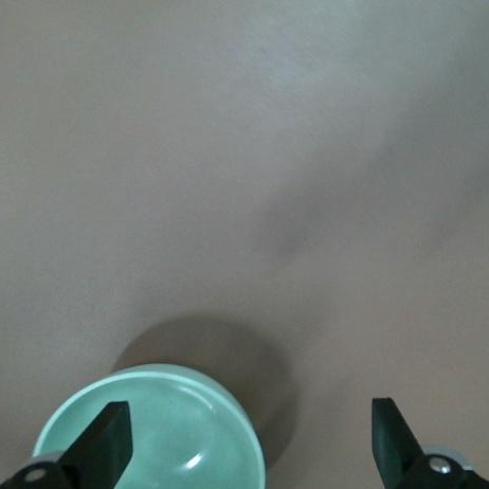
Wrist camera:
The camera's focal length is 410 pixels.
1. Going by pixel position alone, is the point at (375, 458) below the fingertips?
yes
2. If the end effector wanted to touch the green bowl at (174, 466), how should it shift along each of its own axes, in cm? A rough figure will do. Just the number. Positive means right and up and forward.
(-6, -9, 10)
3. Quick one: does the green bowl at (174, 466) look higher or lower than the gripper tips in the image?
lower
